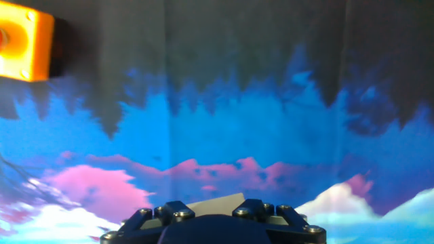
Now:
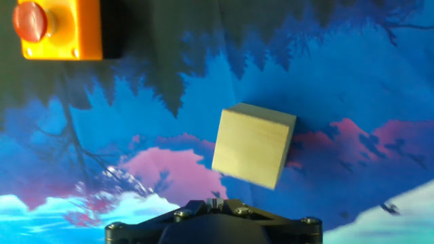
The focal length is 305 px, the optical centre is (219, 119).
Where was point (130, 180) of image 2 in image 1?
[54, 193]
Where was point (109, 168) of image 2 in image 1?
[32, 180]
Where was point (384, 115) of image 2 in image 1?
[275, 157]
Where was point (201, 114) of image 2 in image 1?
[135, 139]
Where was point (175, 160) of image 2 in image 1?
[104, 177]
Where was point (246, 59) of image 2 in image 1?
[182, 101]
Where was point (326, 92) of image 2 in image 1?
[239, 136]
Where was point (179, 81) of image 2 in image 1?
[118, 109]
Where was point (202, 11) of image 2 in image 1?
[149, 55]
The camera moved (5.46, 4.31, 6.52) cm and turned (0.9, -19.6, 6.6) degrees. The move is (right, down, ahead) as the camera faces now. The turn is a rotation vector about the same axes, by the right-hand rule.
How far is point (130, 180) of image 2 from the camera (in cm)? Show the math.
Same point in image 1: (54, 193)
Lens distortion: small
Corrected for the turn = (54, 193) rotated by (-0.9, 19.6, -6.6) degrees = (180, 201)
Parallax in x = 180 - 130 = 50 px
Pixels from centre = 180 - 219 = -39 px
Depth = (focal length * move right - pixels from centre * move ahead) / parallax = (305 * 5.46 - (-39) * 6.52) / 50 = (1665.3 - (-254.28)) / 50 = 1919.58 / 50 = 38.4 cm
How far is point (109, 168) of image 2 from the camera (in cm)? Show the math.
Same point in image 1: (32, 180)
Lens distortion: small
Corrected for the turn = (32, 180) rotated by (-0.9, 19.6, -6.6) degrees = (161, 190)
Parallax in x = 161 - 109 = 52 px
Pixels from centre = 161 - 219 = -58 px
Depth = (focal length * move right - pixels from centre * move ahead) / parallax = (305 * 5.46 - (-58) * 6.52) / 52 = (1665.3 - (-378.16)) / 52 = 2043.46 / 52 = 39.3 cm
